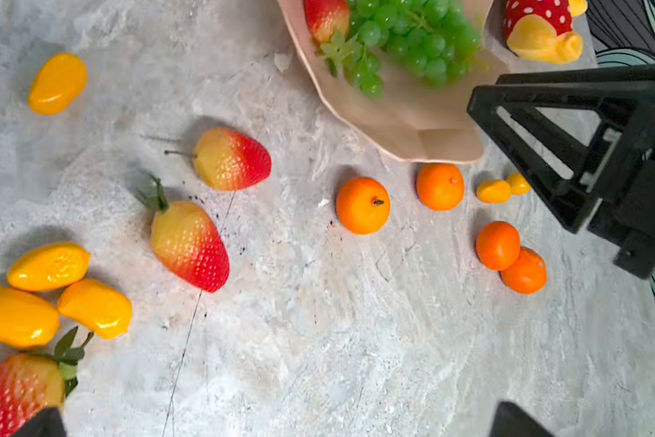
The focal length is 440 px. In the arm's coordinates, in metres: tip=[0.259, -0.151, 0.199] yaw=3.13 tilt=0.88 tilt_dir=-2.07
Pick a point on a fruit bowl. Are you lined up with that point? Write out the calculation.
Fruit bowl: at (418, 125)
Spot straight below the gripper: (109, 353)
Gap right in the picture ≈ 0.236 m
Gap up in the picture ≈ 0.166 m
Picture right, in the arm's axes = (cos(yaw), sin(yaw)) = (cos(3.13), sin(3.13)) = (-1.000, 0.012)
Picture up, in the arm's axes = (-sin(yaw), cos(yaw)) = (-0.012, -1.000)
Move = gap right * picture right + gap up * picture up = 0.236 * (-1.000, 0.012) + 0.166 * (-0.012, -1.000) = (-0.238, -0.163) m
New position = tip + move = (0.259, -0.151) + (-0.238, -0.163) = (0.021, -0.314) m
Length of the move = sqrt((-0.238)^2 + (-0.163)^2) = 0.288 m
Lined up (within 0.02 m)? 0.288 >= 0.02, so no
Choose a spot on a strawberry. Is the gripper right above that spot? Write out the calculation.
Strawberry: at (326, 7)
Spot straight below the gripper: (109, 353)
Gap right in the picture ≈ 0.130 m
Gap up in the picture ≈ 0.233 m
Picture right, in the arm's axes = (cos(yaw), sin(yaw)) = (cos(3.13), sin(3.13)) = (-1.000, 0.012)
Picture up, in the arm's axes = (-sin(yaw), cos(yaw)) = (-0.012, -1.000)
Move = gap right * picture right + gap up * picture up = 0.130 * (-1.000, 0.012) + 0.233 * (-0.012, -1.000) = (-0.133, -0.231) m
New position = tip + move = (0.259, -0.151) + (-0.133, -0.231) = (0.126, -0.382) m
Length of the move = sqrt((-0.133)^2 + (-0.231)^2) = 0.267 m
Lined up (within 0.02 m)? 0.267 >= 0.02, so no
